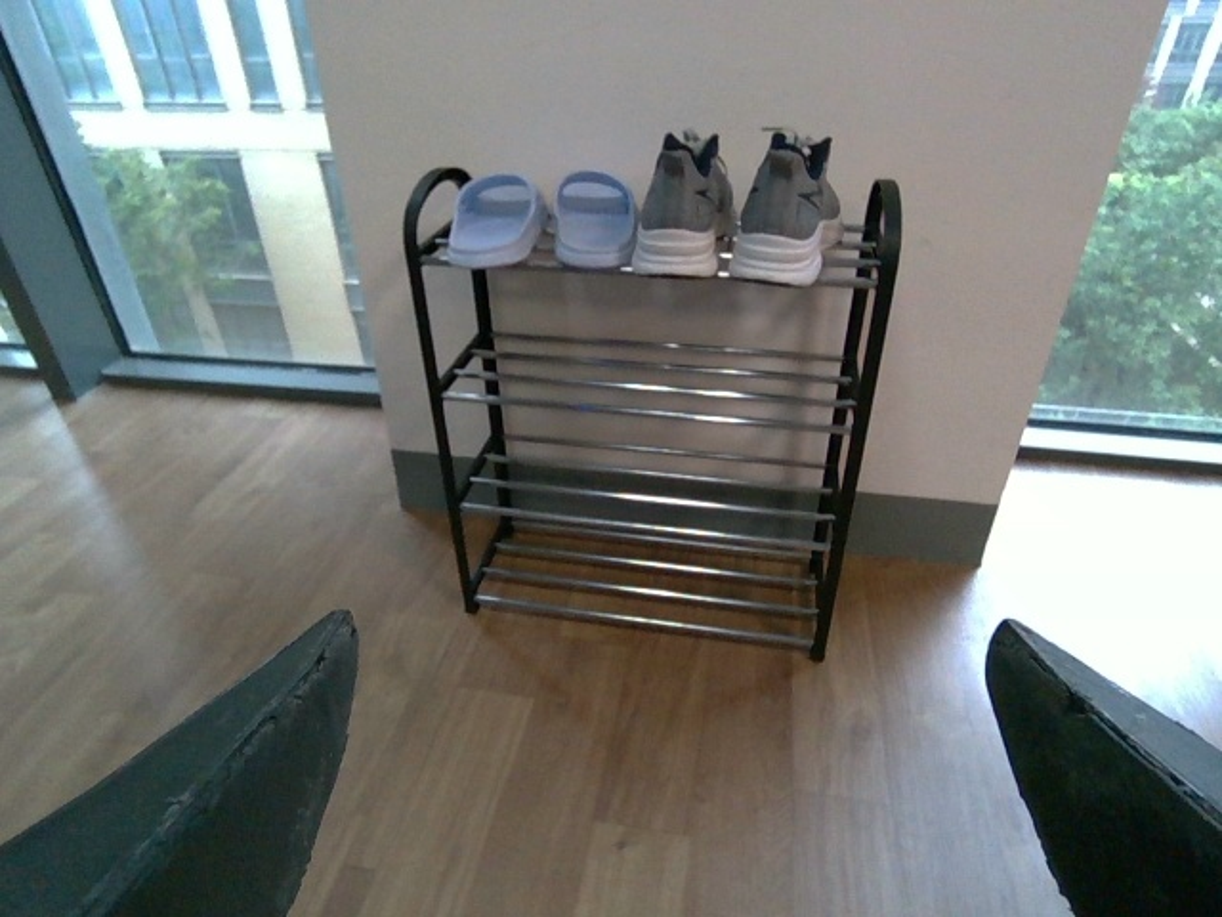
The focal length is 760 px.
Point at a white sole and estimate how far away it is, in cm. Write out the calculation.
Position in the image: (669, 253)
Endpoints: (634, 253), (715, 253)
Span in the image = 715 - 634 = 81 px
Physical span ≈ 8.3 cm
Distance = focal length × physical span / span in the image = 760 × 8.3 / 81 = 77.9 cm
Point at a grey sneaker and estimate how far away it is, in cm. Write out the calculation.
Position in the image: (791, 211)
Endpoints: (778, 281), (812, 140)
Span in the image = √((812 - 778)² + (281 - 140)²) = 145 px
Physical span ≈ 13.6 cm
Distance = focal length × physical span / span in the image = 760 × 13.6 / 145 = 71.3 cm
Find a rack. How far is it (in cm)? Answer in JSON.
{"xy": [753, 568], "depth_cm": 118.2}
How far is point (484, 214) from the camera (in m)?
0.859
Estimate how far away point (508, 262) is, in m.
0.823
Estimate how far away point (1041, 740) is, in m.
0.088
